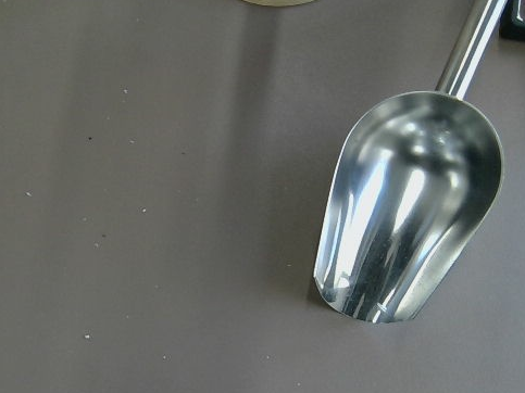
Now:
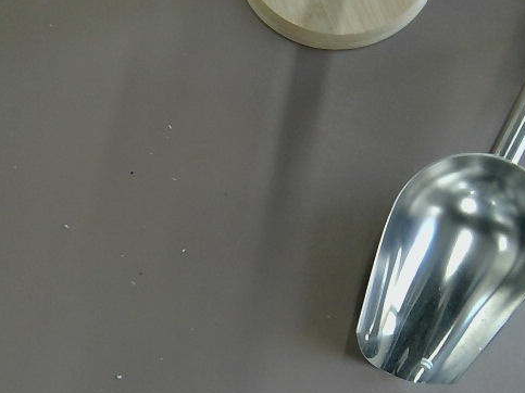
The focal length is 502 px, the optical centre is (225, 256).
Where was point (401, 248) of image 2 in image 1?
[353, 193]
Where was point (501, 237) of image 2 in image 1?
[452, 174]
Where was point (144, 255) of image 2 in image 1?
[106, 218]
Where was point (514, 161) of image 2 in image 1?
[458, 96]
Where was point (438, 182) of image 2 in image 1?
[387, 125]
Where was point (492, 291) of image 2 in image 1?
[445, 228]
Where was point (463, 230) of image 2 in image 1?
[415, 171]
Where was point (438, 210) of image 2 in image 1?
[389, 152]
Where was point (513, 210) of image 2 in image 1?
[462, 146]
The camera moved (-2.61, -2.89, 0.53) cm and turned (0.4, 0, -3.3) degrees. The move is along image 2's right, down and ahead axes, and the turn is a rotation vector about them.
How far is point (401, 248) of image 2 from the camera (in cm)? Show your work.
In image 1: (353, 193)
Lens distortion: small
With the camera's turn undone = (353, 193) rotated by (-0.4, 0, 3.3) degrees = (356, 204)
Parallax in x = 356 − 401 = -45 px
Pixels from centre = 356 − 225 = 131 px
Depth = (focal length × move right − pixels from centre × move ahead) ÷ parallax = (502 × (-2.61) − 131 × 0.53) ÷ (-45) = (-1310.22 − 69.43) ÷ (-45) = -1379.65 ÷ (-45) = 30.7 cm
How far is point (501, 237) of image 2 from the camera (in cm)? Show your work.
In image 1: (452, 174)
Lens distortion: small
With the camera's turn undone = (452, 174) rotated by (-0.4, 0, 3.3) degrees = (456, 191)
Parallax in y = 191 − 237 = -46 px
Pixels from centre = 191 − 256 = -65 px
Depth = (focal length × move down − pixels from centre × move ahead) ÷ parallax = (502 × (-2.89) − (-65) × 0.53) ÷ (-46) = (-1450.78 − (-34.45)) ÷ (-46) = -1416.33 ÷ (-46) = 30.8 cm
